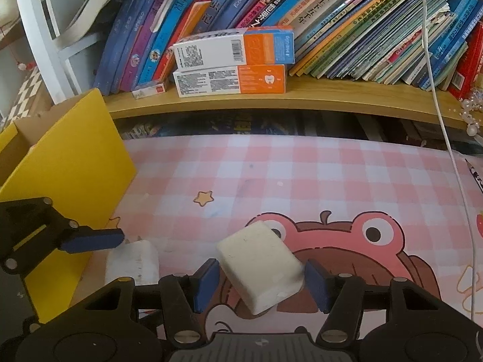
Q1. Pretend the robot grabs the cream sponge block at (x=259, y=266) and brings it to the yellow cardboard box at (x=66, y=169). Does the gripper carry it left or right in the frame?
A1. left

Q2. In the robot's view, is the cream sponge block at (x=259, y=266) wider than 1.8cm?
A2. yes

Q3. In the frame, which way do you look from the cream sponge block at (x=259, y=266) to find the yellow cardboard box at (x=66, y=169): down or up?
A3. up

